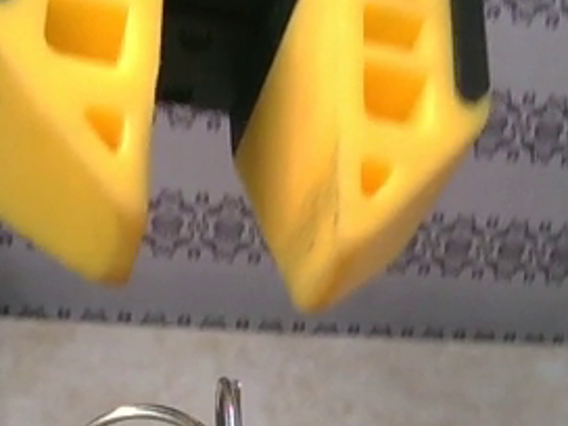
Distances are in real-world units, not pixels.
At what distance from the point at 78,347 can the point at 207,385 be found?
115mm

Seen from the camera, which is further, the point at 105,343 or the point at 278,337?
the point at 278,337

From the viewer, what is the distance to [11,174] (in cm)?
10.4

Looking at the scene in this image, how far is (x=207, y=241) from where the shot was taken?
2.619ft

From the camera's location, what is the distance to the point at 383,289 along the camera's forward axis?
0.865 metres

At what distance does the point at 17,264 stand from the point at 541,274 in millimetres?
543

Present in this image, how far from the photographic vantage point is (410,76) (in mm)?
122

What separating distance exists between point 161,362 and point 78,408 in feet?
0.306

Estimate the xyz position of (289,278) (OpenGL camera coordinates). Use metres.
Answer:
(0.001, -0.010, -0.122)

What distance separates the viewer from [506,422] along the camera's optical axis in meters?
0.708

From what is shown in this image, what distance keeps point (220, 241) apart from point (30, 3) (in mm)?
703

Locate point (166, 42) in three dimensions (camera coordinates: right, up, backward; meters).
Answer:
(-0.024, 0.035, -0.166)

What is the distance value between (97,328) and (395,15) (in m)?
0.637

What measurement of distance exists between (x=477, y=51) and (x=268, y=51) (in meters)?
0.043

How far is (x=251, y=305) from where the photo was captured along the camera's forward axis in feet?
2.753

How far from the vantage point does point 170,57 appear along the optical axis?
0.168 m

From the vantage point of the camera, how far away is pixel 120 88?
0.331 feet

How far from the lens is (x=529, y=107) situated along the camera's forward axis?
807mm

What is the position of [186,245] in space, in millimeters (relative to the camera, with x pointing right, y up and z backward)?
(-95, -31, -795)
